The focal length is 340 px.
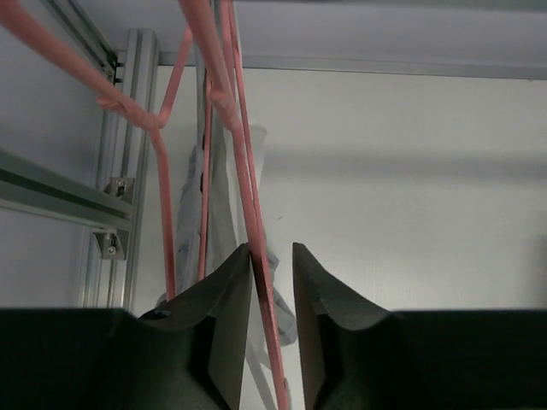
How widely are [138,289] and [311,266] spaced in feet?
1.510

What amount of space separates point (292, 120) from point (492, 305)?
1.419 ft

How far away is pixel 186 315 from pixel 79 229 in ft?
1.744

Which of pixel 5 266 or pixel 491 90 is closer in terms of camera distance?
pixel 5 266

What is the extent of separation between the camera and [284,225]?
52.6 centimetres

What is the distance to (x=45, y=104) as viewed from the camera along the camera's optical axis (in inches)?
17.32

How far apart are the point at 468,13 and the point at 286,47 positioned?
0.273m

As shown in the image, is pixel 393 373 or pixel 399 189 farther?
pixel 399 189

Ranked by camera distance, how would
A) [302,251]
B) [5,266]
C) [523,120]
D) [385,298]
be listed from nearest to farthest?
[302,251] → [5,266] → [385,298] → [523,120]

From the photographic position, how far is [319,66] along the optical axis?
1.897 ft

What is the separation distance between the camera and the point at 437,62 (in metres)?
0.588

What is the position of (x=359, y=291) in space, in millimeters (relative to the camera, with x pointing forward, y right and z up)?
(515, 129, -125)

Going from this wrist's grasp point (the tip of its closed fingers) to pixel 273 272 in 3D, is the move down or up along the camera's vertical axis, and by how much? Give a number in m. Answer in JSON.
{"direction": "down", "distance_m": 0.077}

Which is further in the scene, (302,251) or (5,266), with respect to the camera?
(5,266)

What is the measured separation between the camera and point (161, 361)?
45 millimetres

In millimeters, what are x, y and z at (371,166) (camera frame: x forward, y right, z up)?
(548, 156, 72)

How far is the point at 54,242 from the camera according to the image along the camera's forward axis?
1.505 ft

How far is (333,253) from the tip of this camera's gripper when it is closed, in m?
0.387

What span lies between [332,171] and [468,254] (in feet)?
0.836

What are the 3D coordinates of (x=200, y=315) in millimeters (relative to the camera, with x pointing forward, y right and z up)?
(71, -16, -22)

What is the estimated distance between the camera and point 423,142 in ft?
1.831

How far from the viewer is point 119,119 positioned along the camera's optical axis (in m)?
0.513

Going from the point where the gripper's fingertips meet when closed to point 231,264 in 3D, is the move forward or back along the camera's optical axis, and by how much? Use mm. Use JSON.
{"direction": "back", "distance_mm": 36}

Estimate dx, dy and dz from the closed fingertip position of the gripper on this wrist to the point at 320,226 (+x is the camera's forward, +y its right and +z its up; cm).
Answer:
(37.9, 7.3, -0.9)

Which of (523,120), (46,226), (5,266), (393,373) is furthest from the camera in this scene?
(523,120)

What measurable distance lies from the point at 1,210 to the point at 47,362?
43.6 centimetres

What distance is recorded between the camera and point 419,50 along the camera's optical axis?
56.3cm
